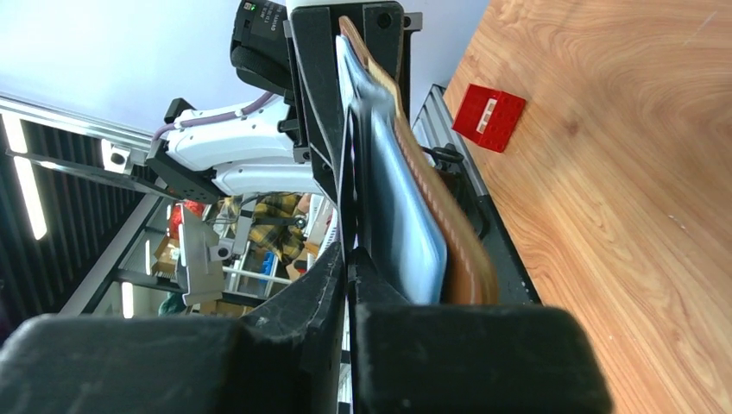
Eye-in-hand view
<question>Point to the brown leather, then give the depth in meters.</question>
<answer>[457, 259], 0.087m</answer>
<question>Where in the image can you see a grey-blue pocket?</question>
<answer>[397, 207]</answer>
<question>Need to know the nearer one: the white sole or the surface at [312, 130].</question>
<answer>No white sole in view, so I can't say.</answer>
